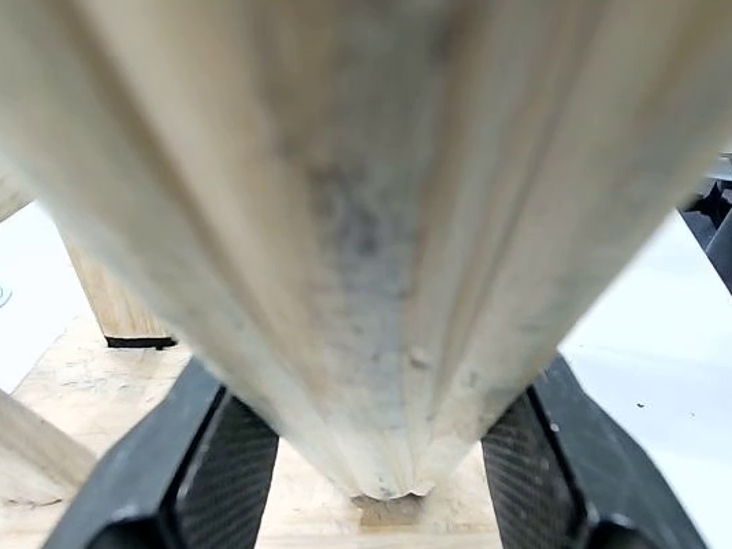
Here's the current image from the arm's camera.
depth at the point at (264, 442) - 7 centimeters
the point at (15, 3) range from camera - 3 centimeters
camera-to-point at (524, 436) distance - 6 centimeters
